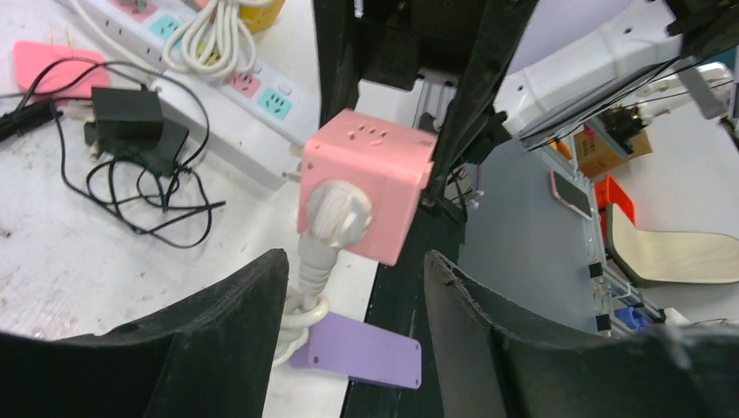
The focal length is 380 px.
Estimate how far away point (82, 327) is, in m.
0.282
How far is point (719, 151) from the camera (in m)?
2.072
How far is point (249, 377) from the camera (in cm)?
10.2
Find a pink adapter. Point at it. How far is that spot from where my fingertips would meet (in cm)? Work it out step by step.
Where the fingertips would meet: at (354, 256), depth ≈ 14.9 cm
Pink adapter: at (368, 151), depth ≈ 18.3 cm
Ahead = object depth − fingertip depth = 18.3 − 14.9 = 3.4 cm
Right of the fingertips ≈ 0.5 cm
Down from the fingertips ≈ -4.7 cm
Total distance = √(ahead² + right² + down²) = √(3.4² + 0.5² + (-4.7)²) = 5.8 cm
